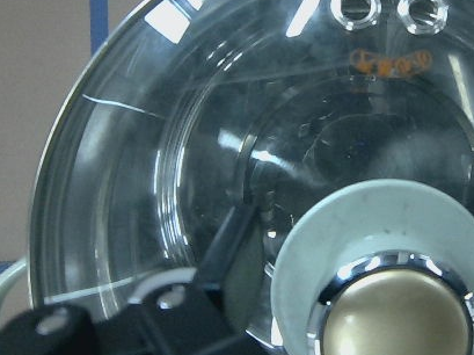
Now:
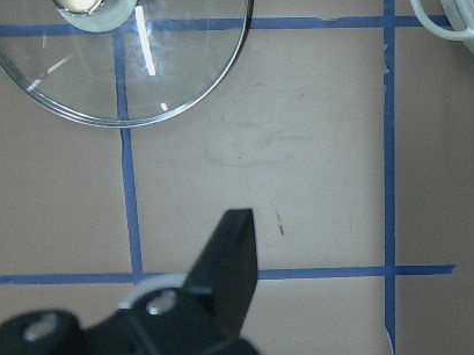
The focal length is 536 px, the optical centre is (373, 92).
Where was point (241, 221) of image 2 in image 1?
on the gripper
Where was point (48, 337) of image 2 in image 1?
on the gripper
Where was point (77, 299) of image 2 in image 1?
out of view
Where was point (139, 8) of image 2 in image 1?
out of view
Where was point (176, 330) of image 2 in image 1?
on the gripper
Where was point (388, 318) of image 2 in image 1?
out of view
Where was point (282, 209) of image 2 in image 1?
out of view
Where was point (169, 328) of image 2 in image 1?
on the gripper
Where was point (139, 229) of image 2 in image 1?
out of view
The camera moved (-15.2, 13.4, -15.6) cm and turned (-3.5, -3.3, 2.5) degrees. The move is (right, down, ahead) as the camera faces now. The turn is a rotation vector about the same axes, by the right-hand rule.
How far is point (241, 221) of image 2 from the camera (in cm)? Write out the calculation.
Same point in image 1: it moves with the camera, so can't triangulate
Estimated depth ≈ 13.3 cm
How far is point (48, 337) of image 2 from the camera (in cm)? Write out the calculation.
Same point in image 1: it moves with the camera, so can't triangulate
Estimated depth ≈ 9.0 cm
